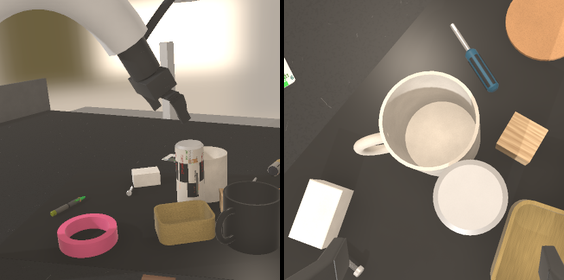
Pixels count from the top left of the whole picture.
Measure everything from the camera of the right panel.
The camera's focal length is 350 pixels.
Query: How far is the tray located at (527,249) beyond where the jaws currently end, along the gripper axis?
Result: 14.9 cm.
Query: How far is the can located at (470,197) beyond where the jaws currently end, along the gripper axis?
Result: 6.5 cm.
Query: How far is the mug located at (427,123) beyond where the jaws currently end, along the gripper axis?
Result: 21.8 cm.
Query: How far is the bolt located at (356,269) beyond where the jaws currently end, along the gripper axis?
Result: 13.7 cm.
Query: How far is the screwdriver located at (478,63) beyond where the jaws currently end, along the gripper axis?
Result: 23.9 cm.
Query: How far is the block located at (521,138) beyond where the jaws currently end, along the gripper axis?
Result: 17.5 cm.
